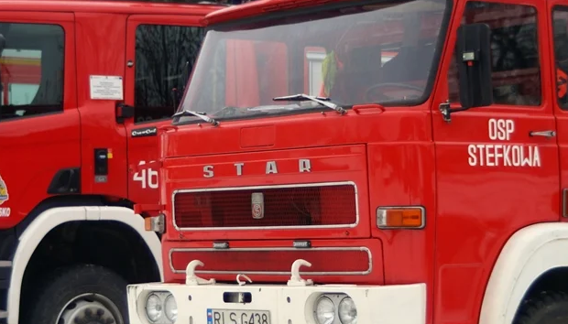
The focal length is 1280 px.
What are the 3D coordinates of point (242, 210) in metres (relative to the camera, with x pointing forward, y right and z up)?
(6.71, -0.22, -0.25)

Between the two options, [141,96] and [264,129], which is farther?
[141,96]

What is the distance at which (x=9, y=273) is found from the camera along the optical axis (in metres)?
9.11

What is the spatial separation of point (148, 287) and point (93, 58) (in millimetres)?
3187

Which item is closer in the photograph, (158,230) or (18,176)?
(158,230)

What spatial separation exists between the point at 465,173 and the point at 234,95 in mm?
1411

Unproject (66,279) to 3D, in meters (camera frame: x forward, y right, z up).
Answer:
(9.42, -1.62, -0.88)

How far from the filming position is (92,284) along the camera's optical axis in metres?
9.52

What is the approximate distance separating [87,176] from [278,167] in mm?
3341

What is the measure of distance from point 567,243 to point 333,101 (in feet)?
4.66

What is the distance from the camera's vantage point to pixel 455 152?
6.28 metres

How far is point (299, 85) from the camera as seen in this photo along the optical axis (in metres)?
6.73

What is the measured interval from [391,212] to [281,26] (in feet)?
4.67

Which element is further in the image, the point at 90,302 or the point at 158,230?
the point at 90,302

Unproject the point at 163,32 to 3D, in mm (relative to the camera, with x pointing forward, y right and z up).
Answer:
(10141, -958, 1031)

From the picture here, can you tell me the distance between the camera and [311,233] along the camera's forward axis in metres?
6.37

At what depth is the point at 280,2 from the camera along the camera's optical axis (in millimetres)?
6909

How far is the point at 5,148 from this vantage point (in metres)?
9.14

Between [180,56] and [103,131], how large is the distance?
1004 millimetres

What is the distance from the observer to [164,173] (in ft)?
23.3

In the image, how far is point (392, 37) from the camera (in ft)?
21.2
